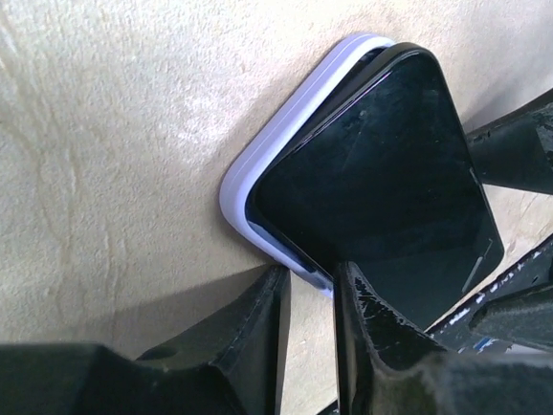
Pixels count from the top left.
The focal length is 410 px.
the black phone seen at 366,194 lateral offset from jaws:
right 1.8cm
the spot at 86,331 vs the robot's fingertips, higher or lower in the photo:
lower
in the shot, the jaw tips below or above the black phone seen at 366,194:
below
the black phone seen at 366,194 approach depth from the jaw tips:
1.3cm
